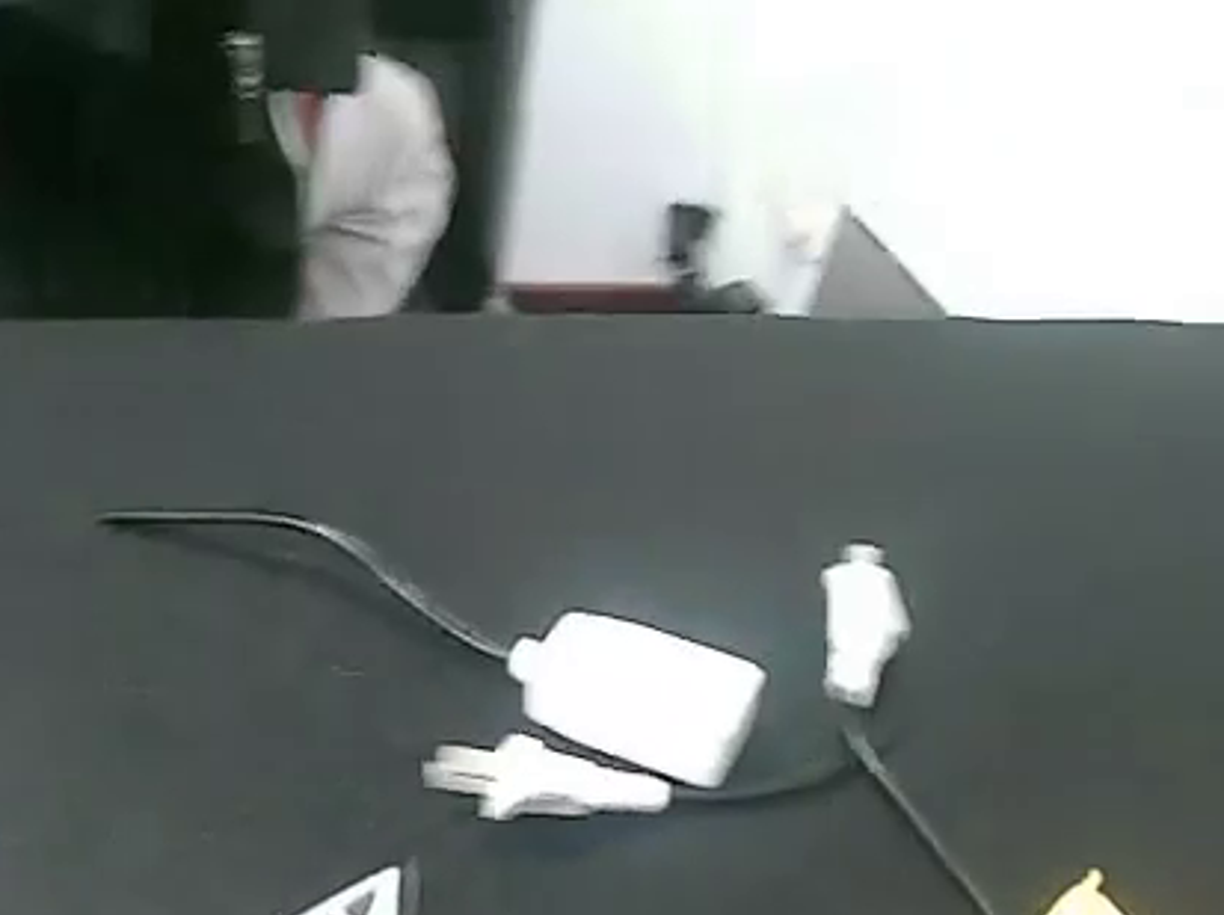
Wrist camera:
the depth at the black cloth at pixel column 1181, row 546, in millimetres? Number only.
415
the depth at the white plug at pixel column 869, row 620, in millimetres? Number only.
351
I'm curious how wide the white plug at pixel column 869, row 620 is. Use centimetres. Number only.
2.1
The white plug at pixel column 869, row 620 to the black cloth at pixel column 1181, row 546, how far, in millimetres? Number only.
132
